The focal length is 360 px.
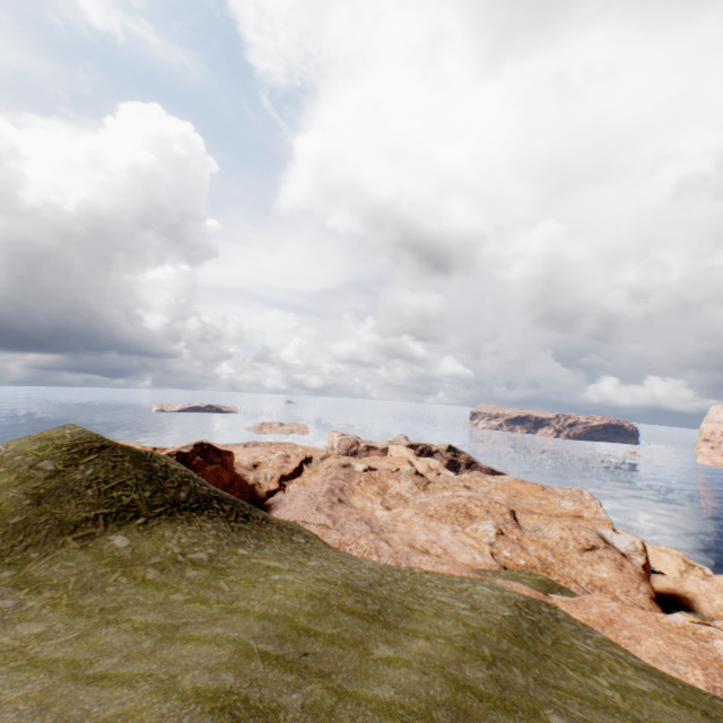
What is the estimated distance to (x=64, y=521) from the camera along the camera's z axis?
19.2m

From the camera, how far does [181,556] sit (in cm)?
2009

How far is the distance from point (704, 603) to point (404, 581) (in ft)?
118

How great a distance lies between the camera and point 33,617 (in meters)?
13.2

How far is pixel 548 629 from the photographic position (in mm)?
19797

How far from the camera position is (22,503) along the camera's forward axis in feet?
62.8

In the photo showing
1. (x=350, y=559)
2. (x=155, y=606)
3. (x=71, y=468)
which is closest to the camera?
(x=155, y=606)

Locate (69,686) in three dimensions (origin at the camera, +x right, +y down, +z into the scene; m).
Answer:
(-7.07, 7.86, 8.75)

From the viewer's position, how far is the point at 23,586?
14.8 metres

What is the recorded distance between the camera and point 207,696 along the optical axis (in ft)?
26.4

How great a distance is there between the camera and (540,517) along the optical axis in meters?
43.1

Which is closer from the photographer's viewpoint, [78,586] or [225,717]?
[225,717]

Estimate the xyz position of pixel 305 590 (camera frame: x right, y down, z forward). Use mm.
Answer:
(-2780, 11371, 17969)

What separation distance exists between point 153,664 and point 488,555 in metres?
31.8

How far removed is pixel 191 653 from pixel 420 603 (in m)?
12.8

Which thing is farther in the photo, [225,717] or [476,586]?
[476,586]

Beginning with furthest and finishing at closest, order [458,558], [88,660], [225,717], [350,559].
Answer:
[458,558] > [350,559] > [88,660] > [225,717]

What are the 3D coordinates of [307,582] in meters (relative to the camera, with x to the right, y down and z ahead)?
(-2.86, 11.77, 19.27)

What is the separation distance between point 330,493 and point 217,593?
1268 inches

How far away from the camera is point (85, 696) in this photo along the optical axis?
8109 mm

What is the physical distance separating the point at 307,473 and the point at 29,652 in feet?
186

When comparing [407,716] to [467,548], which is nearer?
[407,716]

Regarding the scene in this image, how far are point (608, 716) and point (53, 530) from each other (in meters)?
25.2
